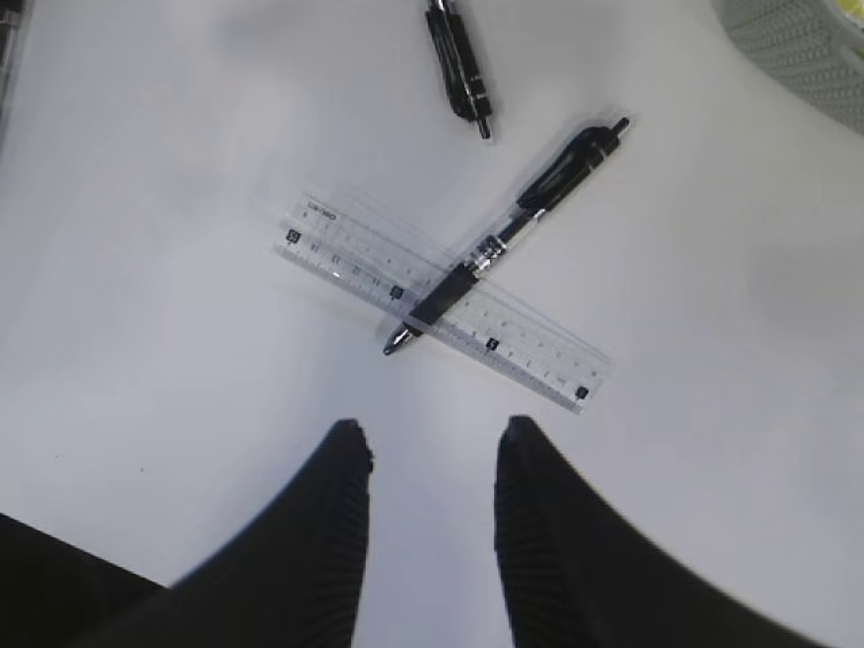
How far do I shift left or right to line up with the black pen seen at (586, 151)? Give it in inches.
2.8 in right
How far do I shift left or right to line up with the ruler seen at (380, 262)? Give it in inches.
0.7 in left
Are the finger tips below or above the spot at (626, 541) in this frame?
above
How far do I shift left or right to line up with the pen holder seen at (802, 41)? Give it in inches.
5.1 in right
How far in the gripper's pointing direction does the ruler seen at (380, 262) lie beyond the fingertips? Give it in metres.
0.179 m
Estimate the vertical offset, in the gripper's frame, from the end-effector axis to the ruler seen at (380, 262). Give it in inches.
1.4 in down
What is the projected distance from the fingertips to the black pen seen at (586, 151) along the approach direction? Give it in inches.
7.2 in
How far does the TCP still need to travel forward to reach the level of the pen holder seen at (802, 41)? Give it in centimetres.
13.7 cm
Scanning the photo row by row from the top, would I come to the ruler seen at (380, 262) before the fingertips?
yes
